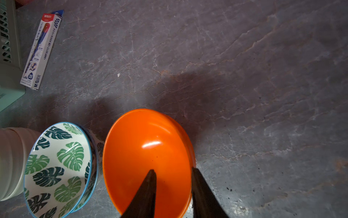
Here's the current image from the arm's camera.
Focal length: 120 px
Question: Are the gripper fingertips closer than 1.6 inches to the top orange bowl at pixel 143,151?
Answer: no

